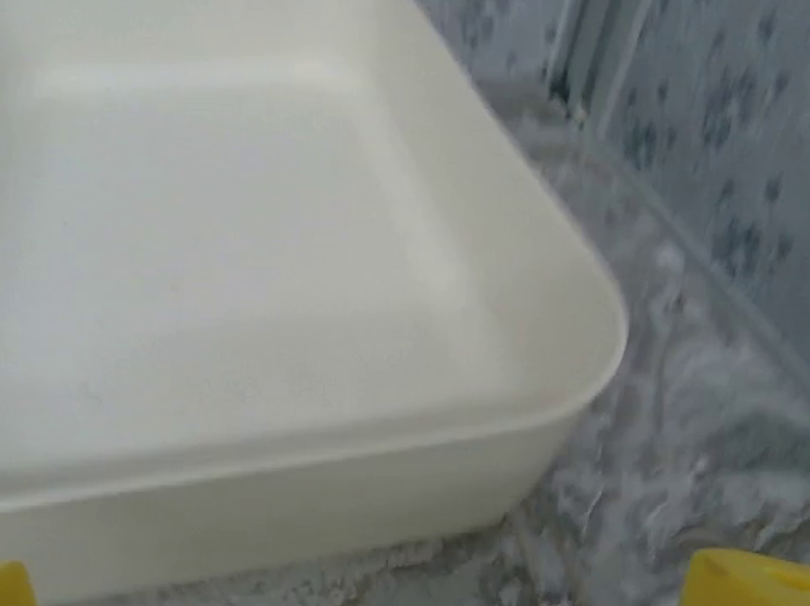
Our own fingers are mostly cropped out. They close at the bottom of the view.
fingertip plane to the white tray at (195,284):
214mm
the white tray lateral side relative to the gripper:
left
